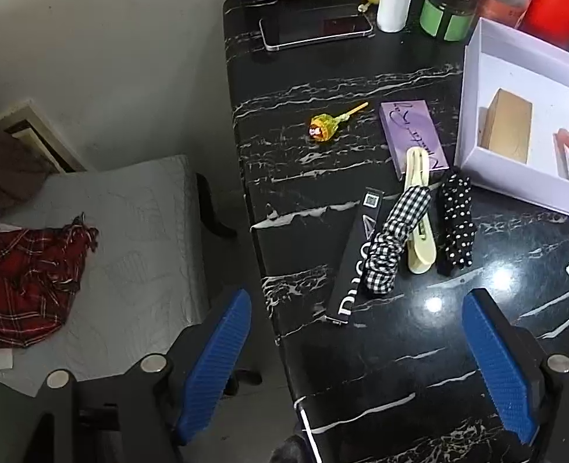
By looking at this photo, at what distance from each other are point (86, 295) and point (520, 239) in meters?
0.700

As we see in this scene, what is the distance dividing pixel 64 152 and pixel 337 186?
70.6 cm

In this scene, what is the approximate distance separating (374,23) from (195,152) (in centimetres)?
56.2

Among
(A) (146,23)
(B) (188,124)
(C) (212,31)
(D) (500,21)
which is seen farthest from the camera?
(B) (188,124)

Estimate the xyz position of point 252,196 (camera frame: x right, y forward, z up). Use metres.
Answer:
(-0.030, 0.338, 0.033)

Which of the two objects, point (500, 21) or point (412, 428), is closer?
point (412, 428)

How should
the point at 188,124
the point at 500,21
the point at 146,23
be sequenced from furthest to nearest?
the point at 188,124
the point at 146,23
the point at 500,21

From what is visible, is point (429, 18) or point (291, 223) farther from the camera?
point (429, 18)

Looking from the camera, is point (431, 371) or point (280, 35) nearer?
point (431, 371)

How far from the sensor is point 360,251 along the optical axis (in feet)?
0.929

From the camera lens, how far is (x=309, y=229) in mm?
321

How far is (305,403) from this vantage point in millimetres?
269

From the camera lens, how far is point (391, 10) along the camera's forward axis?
37.4cm

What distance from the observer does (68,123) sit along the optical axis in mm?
653

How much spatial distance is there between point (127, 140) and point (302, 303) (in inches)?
25.47

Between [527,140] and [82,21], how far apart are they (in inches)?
26.11

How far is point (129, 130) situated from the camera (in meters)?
0.725

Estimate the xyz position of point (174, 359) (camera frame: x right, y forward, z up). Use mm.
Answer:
(-29, 84, -32)

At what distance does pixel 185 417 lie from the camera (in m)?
0.072

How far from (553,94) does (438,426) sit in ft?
1.418

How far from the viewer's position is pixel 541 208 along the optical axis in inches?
11.96

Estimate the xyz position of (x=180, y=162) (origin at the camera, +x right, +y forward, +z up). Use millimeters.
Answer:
(-217, 701, 134)

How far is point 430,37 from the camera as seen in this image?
0.401 metres
